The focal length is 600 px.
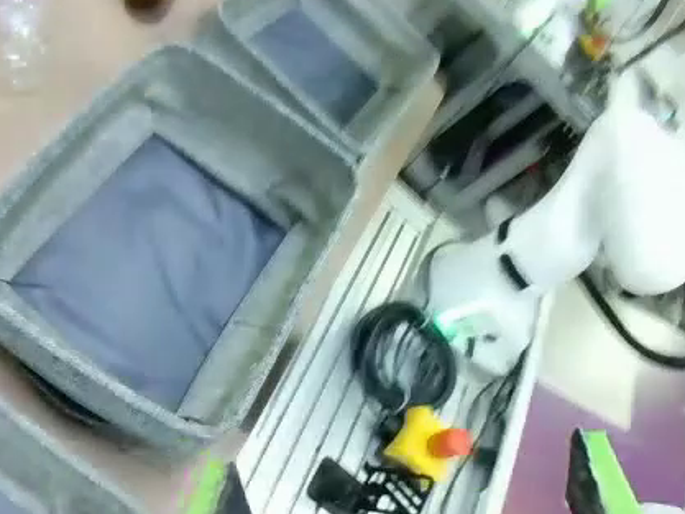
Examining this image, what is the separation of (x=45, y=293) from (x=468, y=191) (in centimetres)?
183.7

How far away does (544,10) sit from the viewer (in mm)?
1882

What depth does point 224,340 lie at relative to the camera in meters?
0.492

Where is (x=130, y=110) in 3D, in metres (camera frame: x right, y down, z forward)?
(-0.193, -0.135, 0.512)

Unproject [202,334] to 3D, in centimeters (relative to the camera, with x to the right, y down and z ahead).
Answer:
(-11.8, 6.3, 48.8)

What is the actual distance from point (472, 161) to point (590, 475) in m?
2.078

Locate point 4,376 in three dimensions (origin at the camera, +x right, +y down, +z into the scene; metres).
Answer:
(-0.247, 0.082, 0.380)

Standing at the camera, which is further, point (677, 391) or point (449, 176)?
point (449, 176)

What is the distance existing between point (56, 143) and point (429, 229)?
677 millimetres

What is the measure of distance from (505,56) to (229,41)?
1.558 metres

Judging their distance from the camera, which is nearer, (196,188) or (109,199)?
(109,199)

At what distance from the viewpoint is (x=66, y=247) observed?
446 mm

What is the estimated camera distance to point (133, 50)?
0.579 m

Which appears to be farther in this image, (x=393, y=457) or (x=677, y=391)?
(x=677, y=391)

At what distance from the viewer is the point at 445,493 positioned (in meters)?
0.757

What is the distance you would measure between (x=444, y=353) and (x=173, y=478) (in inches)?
19.36

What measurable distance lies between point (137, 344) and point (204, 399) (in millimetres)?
71

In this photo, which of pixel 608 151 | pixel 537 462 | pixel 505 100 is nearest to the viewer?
pixel 608 151

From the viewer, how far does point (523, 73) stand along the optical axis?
1.869 meters

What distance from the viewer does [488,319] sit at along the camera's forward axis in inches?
33.67

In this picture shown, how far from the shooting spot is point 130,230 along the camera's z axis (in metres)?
0.488

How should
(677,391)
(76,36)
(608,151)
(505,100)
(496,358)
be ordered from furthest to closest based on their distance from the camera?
(505,100), (677,391), (496,358), (608,151), (76,36)

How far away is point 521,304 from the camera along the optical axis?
0.839 m
